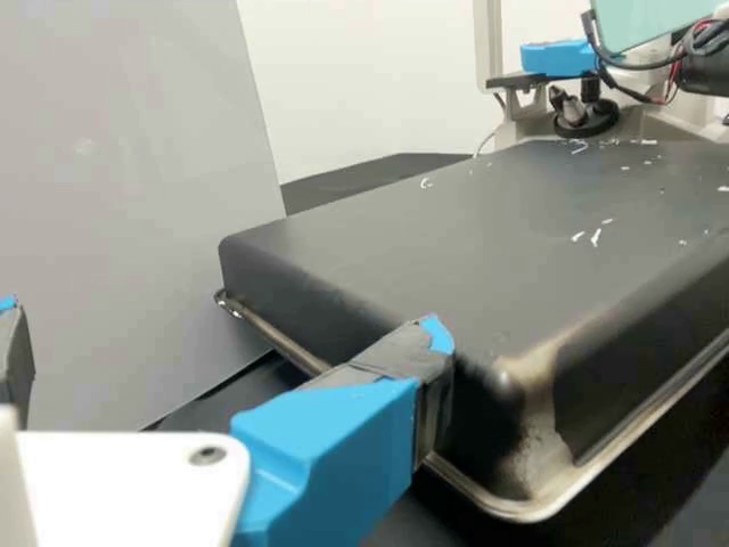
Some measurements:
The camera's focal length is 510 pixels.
| farther of the spot at [573, 370] and the spot at [554, 262] | The spot at [554, 262] |
| more remote of the spot at [515, 101] and the spot at [396, 276] | The spot at [515, 101] |
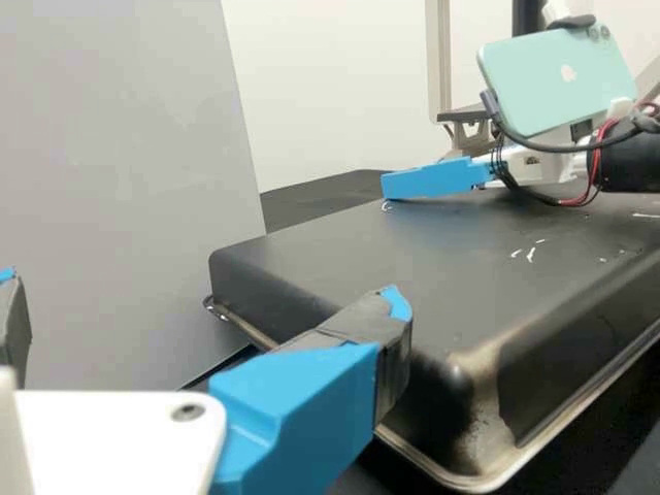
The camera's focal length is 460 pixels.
| farther of the spot at [248, 161] and the spot at [323, 45] | The spot at [323, 45] |
| more remote of the spot at [163, 316] and the spot at [559, 318] | The spot at [163, 316] |
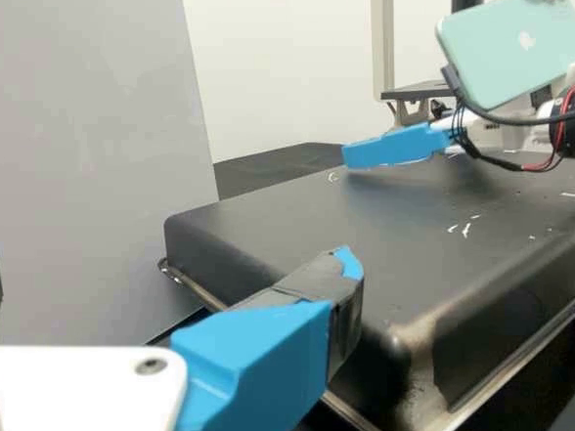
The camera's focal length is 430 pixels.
| farther of the spot at [403, 314] and the spot at [500, 174] | The spot at [500, 174] |
| more remote of the spot at [396, 302] and the spot at [402, 21] | The spot at [402, 21] |
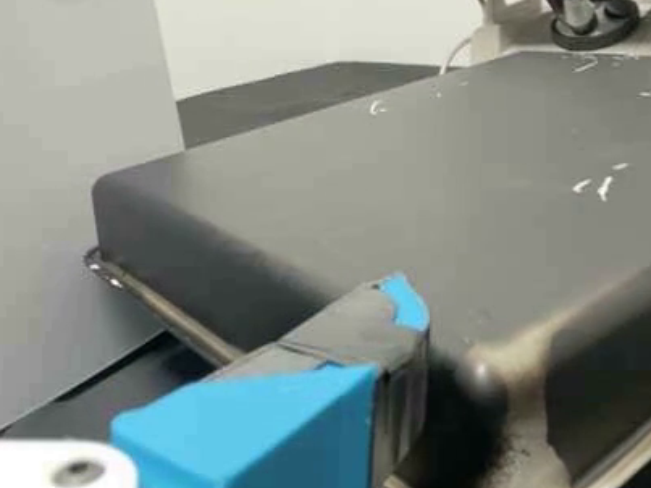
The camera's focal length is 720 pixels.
| farther of the spot at [117, 75] and the spot at [293, 33] | The spot at [293, 33] |
| more remote of the spot at [498, 422] and the spot at [84, 188] | The spot at [84, 188] |
